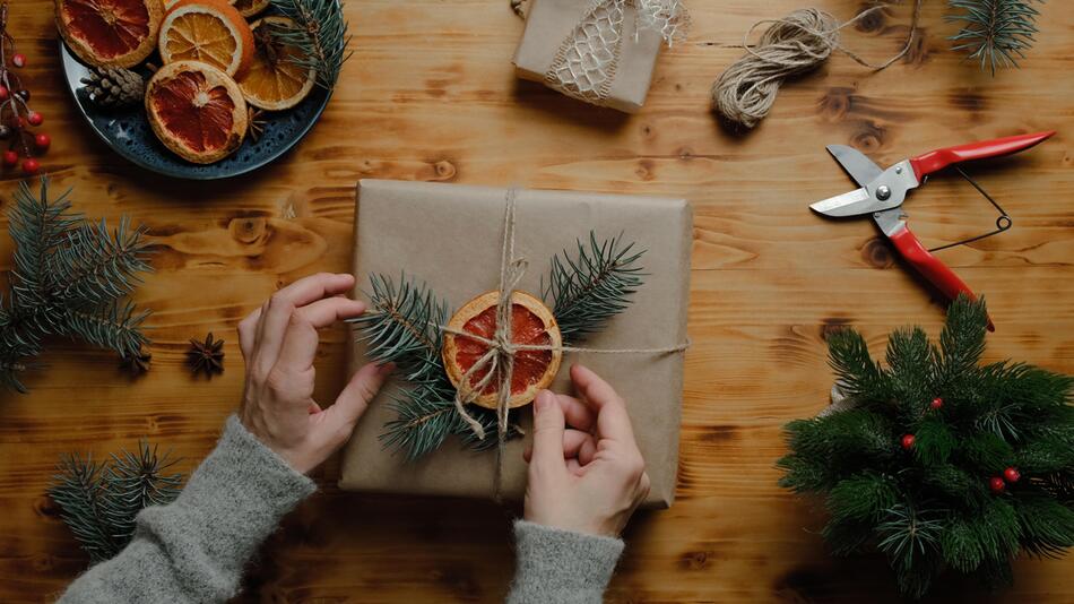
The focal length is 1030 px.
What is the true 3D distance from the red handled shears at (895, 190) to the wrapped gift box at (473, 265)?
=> ~35.0 centimeters.
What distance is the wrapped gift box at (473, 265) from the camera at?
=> ~76.5 centimeters.
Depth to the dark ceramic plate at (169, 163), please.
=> ~82.1 centimeters.
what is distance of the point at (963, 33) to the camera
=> ~82.1 centimeters.
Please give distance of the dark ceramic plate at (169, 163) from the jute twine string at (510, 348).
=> ~32.6 centimeters.
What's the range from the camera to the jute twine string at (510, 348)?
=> ~71.8 centimeters.
